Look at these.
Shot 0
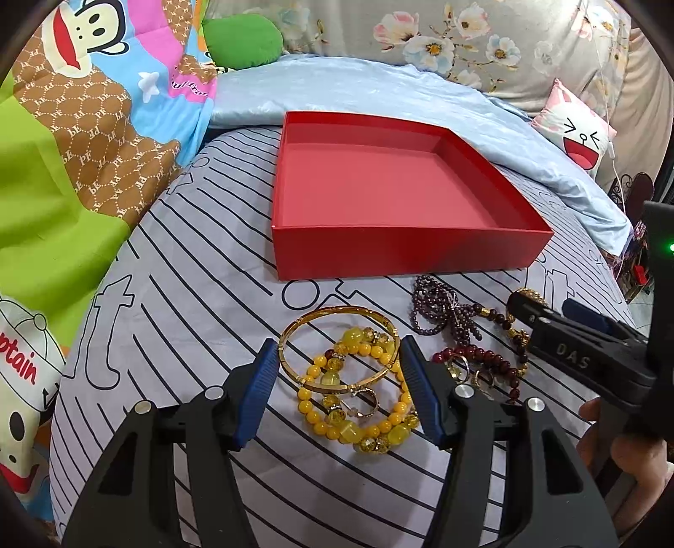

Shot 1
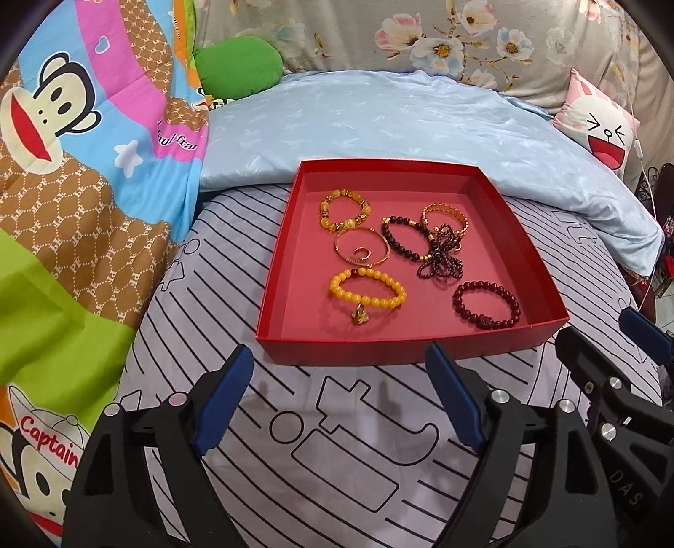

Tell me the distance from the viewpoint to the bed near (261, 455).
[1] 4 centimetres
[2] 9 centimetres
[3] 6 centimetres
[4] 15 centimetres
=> [4]
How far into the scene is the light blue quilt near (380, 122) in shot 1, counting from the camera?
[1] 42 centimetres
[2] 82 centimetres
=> [1]
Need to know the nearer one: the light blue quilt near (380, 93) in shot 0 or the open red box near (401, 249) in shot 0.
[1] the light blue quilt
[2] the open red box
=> [2]
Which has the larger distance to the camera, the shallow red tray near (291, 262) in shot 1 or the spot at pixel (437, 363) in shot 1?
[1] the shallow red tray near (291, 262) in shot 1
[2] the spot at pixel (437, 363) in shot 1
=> [1]
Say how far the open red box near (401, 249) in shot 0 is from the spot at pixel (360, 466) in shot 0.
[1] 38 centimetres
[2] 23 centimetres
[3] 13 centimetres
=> [3]
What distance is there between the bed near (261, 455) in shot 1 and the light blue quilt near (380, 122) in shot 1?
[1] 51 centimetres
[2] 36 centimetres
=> [1]
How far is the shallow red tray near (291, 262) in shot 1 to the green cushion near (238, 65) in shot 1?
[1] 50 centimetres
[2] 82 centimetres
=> [2]
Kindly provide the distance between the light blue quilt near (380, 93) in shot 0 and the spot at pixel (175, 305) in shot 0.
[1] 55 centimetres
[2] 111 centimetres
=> [1]
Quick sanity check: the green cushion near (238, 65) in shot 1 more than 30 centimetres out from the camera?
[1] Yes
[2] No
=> [1]
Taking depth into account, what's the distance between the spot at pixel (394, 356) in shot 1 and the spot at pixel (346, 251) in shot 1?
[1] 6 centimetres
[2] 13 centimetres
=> [2]
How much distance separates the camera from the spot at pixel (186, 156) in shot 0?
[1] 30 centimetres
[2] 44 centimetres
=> [1]
